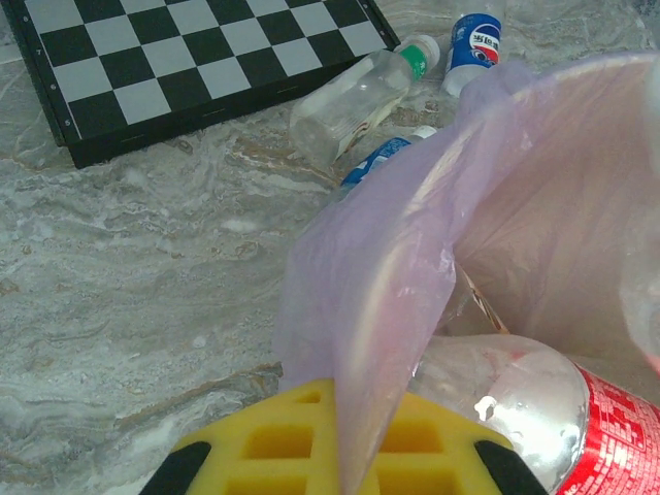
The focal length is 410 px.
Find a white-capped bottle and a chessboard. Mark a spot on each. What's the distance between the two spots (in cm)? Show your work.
White-capped bottle: pixel (347, 107), depth: about 38.9 cm
Chessboard: pixel (131, 74), depth: about 37.7 cm
Offset in the image plane: about 20.5 cm
Depth offset = 38.9 - 37.7 = 1.2 cm
Distance = sqrt(offset in the image plane^2 + depth offset^2) = sqrt(20.5^2 + 1.2^2) = 20.5 cm
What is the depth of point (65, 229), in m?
0.364
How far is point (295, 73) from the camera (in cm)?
41.1
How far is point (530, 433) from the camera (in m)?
0.137
